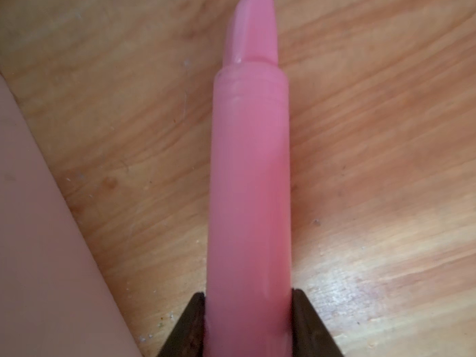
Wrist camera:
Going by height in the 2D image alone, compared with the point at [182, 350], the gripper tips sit higher.
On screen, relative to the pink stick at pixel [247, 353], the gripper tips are higher.
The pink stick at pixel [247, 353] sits 23 millimeters from the gripper's fingertips.
